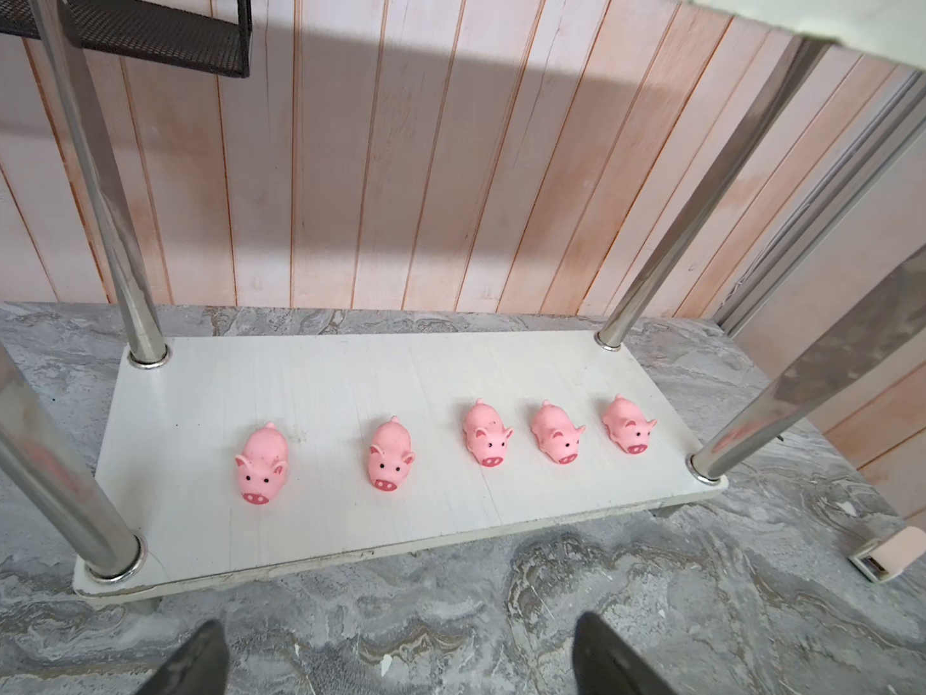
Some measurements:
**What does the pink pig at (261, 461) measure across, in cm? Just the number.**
3.0

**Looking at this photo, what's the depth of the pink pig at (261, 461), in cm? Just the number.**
27.5

